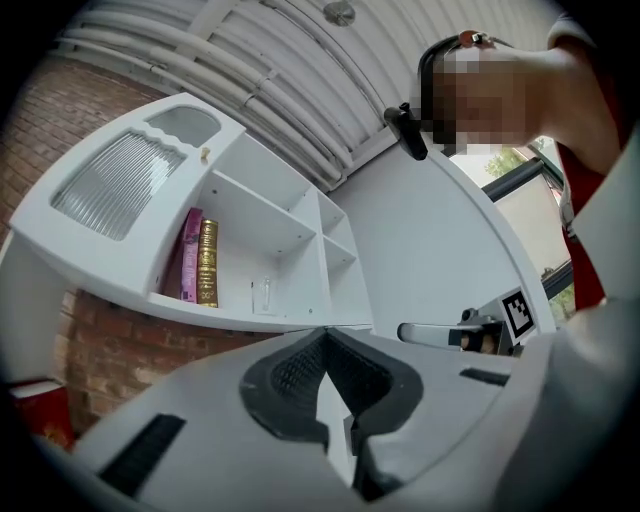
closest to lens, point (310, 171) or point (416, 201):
point (416, 201)
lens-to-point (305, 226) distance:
52 cm
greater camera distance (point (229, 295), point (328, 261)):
point (328, 261)
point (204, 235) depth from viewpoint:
31 cm
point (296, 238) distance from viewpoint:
57 cm
